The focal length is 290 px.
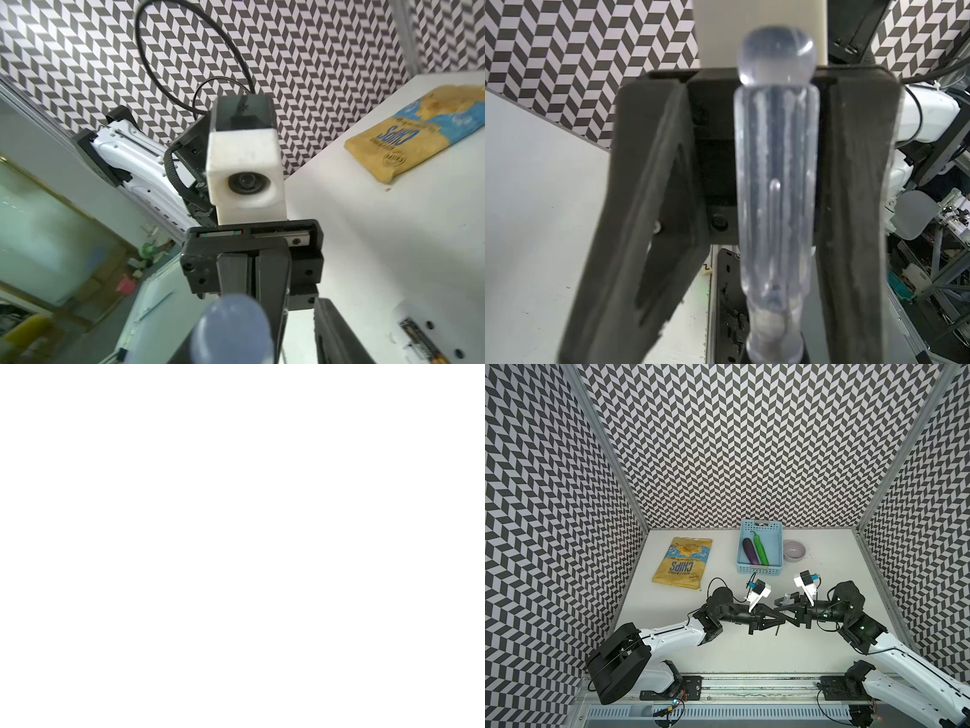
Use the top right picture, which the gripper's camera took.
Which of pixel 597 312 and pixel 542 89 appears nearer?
pixel 597 312

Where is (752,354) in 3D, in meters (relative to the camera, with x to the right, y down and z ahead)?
(0.007, 0.041, 0.073)

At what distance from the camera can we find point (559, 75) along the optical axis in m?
0.578

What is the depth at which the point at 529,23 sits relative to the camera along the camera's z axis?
0.535 meters

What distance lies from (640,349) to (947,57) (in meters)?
0.753

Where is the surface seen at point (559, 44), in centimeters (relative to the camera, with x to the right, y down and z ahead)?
(-31.1, -23.9, 55.4)

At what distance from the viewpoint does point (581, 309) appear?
0.058m

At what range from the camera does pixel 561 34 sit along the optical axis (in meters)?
0.546

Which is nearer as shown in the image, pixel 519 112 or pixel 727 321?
pixel 727 321

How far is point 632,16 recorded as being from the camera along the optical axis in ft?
1.770

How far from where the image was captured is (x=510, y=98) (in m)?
0.586

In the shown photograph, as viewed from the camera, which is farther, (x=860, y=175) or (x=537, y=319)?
(x=537, y=319)

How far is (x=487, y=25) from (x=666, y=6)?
312 millimetres

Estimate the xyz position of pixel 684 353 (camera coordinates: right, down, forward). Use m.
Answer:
(-0.050, 0.190, 0.343)

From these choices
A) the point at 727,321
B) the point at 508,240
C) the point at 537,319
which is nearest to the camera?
the point at 537,319

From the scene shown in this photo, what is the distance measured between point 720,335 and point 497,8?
2.050ft

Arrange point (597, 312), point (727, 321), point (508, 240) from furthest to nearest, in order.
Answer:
point (727, 321) → point (508, 240) → point (597, 312)

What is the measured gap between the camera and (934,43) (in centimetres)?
55.8

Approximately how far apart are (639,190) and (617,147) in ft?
0.044

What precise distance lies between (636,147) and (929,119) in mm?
381

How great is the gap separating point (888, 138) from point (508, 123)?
1.838 feet

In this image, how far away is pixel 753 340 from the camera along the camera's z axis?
2.89 inches

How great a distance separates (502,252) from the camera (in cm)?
32.0
